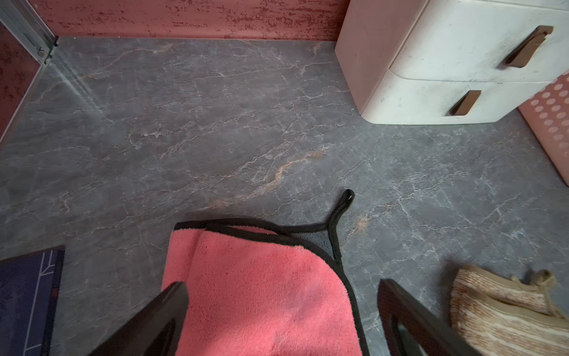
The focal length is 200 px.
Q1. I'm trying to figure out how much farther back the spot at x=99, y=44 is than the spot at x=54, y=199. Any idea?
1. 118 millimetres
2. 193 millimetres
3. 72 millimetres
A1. 1. 118 millimetres

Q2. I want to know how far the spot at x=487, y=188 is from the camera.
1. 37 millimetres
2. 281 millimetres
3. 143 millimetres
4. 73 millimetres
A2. 2. 281 millimetres

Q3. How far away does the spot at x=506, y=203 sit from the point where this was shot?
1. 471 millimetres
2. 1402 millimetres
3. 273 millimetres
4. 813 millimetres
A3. 3. 273 millimetres

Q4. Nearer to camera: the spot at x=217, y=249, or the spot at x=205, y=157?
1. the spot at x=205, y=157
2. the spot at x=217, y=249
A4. 2. the spot at x=217, y=249

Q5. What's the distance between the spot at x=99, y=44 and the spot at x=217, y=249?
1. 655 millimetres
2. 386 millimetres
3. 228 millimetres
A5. 2. 386 millimetres

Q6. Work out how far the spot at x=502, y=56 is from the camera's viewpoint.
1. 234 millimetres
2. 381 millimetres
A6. 1. 234 millimetres

